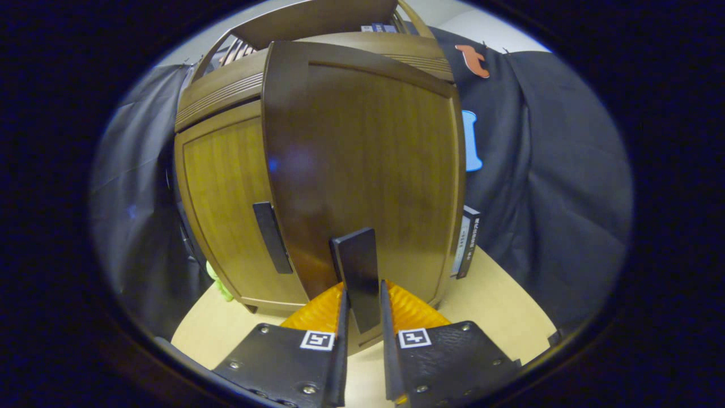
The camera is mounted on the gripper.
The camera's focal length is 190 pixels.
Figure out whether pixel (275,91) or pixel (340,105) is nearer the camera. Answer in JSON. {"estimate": "pixel (275,91)"}
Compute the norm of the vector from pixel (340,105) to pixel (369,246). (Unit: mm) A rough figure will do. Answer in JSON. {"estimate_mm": 114}
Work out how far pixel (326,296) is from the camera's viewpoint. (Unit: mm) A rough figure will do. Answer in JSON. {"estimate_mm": 110}
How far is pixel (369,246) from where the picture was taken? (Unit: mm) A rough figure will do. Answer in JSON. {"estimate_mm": 125}
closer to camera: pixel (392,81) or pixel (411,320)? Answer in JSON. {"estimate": "pixel (411,320)"}
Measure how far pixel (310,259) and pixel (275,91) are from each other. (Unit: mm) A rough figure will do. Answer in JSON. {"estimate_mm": 129}
